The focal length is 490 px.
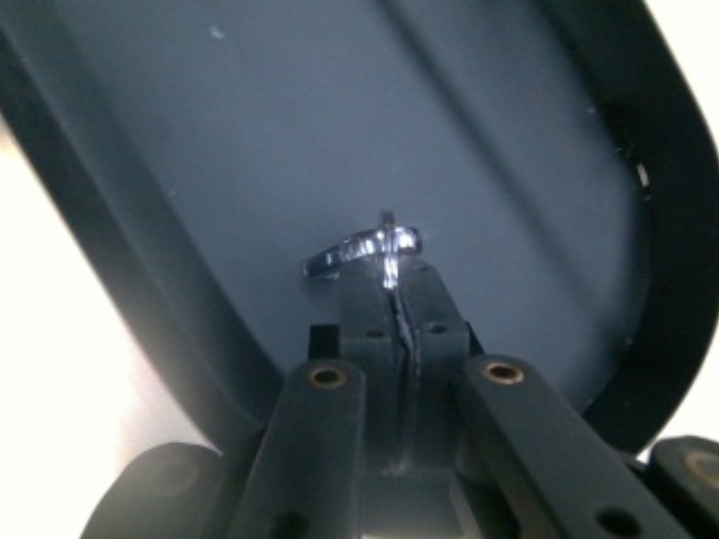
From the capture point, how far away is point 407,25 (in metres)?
0.152

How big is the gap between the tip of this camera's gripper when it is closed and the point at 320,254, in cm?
4.3

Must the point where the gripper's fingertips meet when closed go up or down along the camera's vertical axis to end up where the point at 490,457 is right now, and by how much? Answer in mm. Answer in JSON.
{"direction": "down", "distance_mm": 17}

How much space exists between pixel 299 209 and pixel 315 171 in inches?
0.50

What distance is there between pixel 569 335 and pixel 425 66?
9.6 cm

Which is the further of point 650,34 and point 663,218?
point 663,218

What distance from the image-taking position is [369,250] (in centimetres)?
12.7

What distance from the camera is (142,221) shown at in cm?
14.8

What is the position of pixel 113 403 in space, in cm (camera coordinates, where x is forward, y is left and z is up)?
(15.0, 7.7, -4.2)

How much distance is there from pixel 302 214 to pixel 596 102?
0.323ft

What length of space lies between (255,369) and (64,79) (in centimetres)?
10.8

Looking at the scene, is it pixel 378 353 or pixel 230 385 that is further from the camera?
pixel 230 385

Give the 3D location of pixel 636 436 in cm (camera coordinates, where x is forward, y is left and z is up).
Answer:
(13.2, -7.4, -4.5)

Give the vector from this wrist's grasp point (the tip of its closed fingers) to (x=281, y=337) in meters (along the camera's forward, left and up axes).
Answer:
(0.039, 0.029, -0.015)

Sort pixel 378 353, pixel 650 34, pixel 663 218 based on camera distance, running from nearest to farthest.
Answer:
pixel 378 353 < pixel 650 34 < pixel 663 218

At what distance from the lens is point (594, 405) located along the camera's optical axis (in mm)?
155

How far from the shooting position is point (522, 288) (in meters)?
0.156

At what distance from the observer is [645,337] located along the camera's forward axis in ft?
0.501

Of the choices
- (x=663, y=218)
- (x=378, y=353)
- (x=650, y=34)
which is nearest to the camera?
(x=378, y=353)

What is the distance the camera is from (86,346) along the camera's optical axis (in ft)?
0.489

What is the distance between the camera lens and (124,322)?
0.140 m

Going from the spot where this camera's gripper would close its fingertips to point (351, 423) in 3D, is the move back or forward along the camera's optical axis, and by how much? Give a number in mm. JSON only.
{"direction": "back", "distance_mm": 50}

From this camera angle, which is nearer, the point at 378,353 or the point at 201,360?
the point at 378,353

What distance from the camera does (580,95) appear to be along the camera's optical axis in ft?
0.509

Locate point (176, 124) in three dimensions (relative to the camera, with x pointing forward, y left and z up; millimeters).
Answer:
(148, 57, 45)

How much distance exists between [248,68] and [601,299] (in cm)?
13.2

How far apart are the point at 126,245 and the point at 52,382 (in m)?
0.049
